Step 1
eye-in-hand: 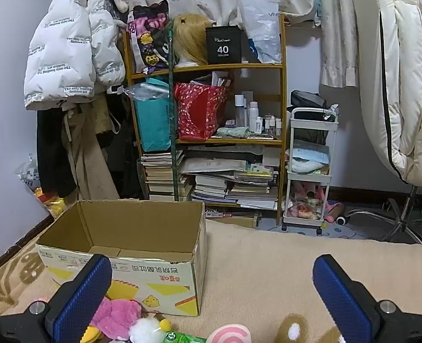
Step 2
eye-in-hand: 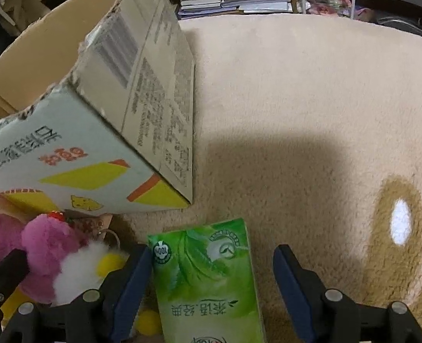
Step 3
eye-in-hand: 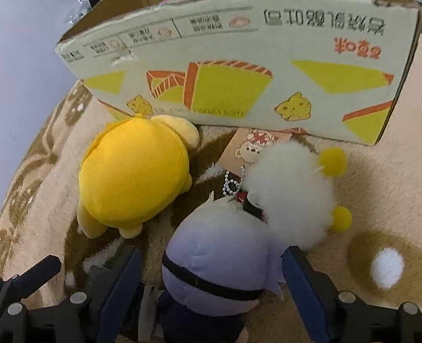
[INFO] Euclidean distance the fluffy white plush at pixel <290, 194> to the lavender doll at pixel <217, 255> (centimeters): 4.9
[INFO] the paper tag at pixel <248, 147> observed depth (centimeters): 17.8
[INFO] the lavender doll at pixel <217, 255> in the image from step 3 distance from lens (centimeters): 11.6
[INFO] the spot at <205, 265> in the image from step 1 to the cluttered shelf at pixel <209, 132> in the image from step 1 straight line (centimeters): 73.8
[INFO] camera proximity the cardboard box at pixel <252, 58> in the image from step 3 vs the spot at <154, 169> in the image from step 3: cardboard box at pixel <252, 58> in the image from step 3
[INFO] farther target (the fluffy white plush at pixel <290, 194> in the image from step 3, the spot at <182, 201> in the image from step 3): spot at <182, 201> in the image from step 3
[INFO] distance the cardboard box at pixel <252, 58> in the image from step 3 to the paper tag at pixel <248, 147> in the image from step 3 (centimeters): 7.4
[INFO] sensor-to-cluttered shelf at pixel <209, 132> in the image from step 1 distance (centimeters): 105.0
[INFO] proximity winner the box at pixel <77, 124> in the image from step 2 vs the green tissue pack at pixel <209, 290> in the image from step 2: box
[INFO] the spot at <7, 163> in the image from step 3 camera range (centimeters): 84.1
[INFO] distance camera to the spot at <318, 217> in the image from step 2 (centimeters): 13.1
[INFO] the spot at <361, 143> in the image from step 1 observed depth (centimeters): 112.4
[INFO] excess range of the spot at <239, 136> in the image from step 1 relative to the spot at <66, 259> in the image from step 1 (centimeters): 76.4
